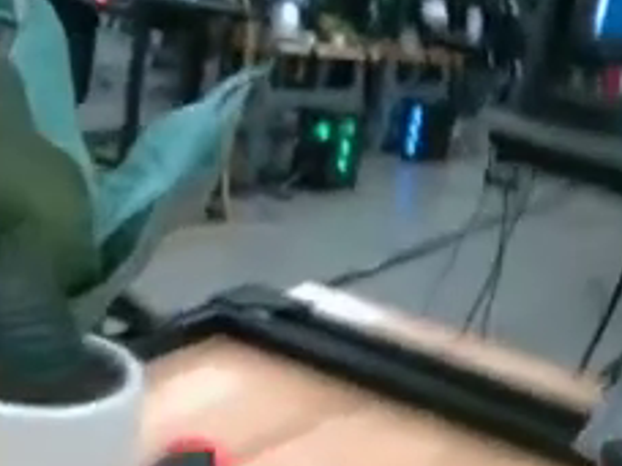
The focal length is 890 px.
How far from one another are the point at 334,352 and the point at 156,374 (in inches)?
5.17

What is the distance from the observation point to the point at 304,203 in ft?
15.818

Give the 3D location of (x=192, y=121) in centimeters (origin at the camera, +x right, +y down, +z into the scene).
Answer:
(-5.4, -5.0, 41.4)

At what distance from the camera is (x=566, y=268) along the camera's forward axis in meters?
4.311

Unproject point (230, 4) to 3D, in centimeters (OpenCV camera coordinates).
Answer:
(-39.1, -110.6, 444.2)

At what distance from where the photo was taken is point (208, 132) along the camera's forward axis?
41.0 centimetres

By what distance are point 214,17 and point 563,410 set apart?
13.351 ft

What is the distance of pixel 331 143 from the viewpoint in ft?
16.950

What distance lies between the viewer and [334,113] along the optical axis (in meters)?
5.146

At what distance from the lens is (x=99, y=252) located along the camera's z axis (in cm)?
37.1

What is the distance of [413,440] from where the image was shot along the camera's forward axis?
0.559 metres

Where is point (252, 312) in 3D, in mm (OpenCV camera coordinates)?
(-45, 63, 687)

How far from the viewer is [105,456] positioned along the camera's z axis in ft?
1.278

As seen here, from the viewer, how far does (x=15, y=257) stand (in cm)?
36.0

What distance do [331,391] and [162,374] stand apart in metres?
0.117

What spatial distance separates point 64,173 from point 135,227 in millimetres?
53

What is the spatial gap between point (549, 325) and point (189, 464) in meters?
3.611

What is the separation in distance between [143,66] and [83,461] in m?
4.270
